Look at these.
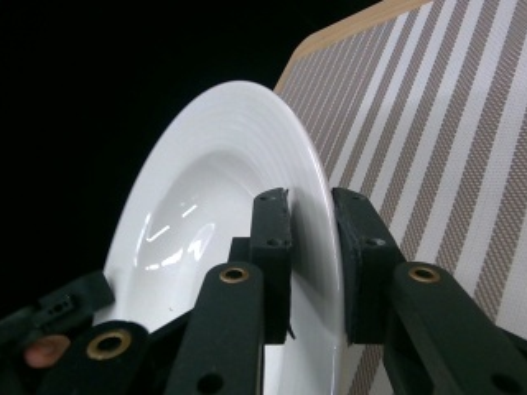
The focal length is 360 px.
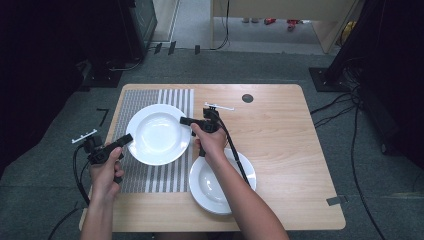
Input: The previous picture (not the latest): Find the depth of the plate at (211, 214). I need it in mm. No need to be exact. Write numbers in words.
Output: One hundred ninety-five millimetres
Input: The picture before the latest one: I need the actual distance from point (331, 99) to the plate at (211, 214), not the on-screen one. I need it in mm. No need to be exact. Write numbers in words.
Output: One hundred eighty-seven millimetres
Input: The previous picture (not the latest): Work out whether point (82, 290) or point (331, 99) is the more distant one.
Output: Point (331, 99)
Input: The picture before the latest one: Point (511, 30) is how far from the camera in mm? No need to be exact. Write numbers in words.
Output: Two hundred eight millimetres
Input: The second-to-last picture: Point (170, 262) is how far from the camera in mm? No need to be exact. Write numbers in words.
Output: Two hundred sixteen millimetres
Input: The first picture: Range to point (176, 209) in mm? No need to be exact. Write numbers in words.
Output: Two hundred thirteen millimetres
